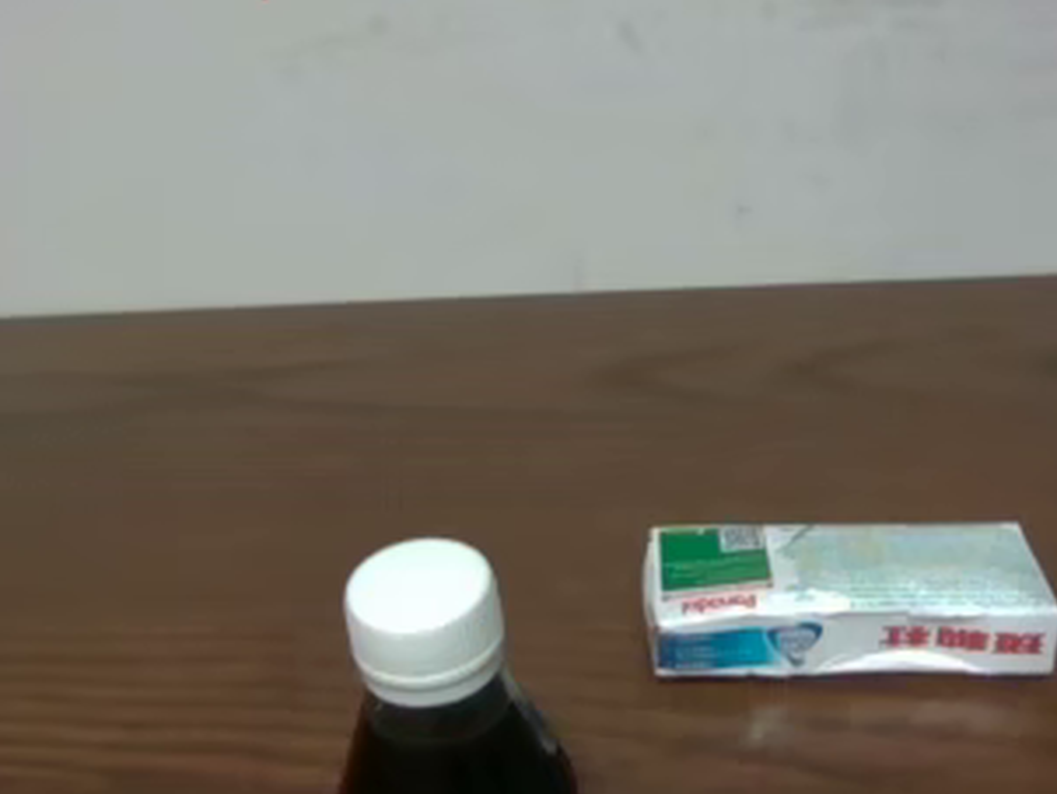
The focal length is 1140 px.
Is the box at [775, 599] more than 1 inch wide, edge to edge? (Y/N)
Y
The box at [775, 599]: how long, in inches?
about 4.7 inches
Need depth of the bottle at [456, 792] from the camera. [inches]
about 9.2 inches
